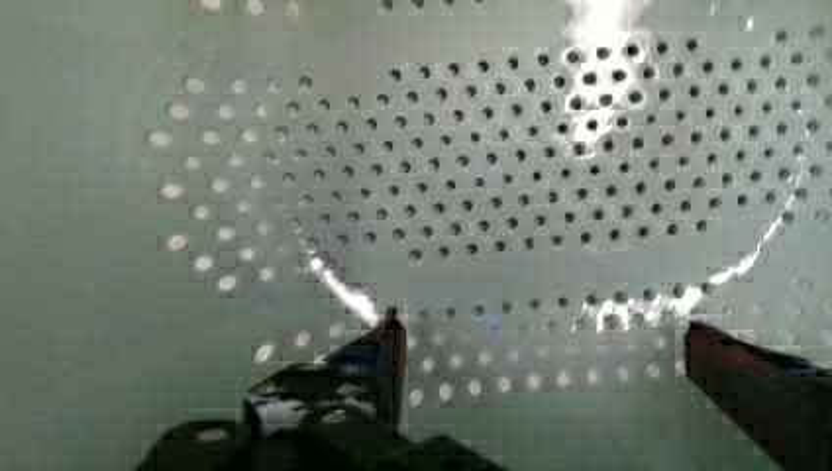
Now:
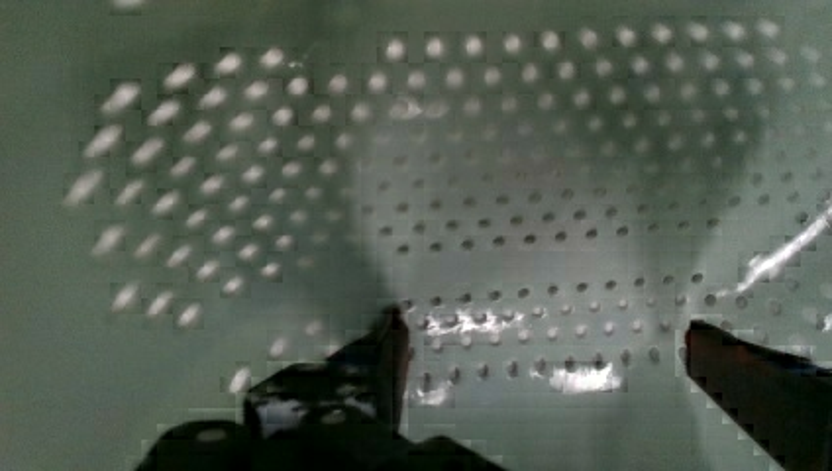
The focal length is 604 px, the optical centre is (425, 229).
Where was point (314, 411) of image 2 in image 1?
on the gripper
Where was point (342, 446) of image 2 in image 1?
on the gripper
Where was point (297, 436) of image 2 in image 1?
on the gripper
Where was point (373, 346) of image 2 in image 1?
on the gripper
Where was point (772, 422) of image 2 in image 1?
on the gripper
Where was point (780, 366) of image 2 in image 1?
on the gripper
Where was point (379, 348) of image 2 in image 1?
on the gripper
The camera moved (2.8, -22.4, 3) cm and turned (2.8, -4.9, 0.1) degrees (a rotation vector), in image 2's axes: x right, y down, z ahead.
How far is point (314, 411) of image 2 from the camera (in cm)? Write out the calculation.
In image 1: it moves with the camera, so can't triangulate
Depth ≈ 10.6 cm
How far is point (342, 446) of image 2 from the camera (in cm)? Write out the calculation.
In image 1: it moves with the camera, so can't triangulate
Depth ≈ 9.5 cm
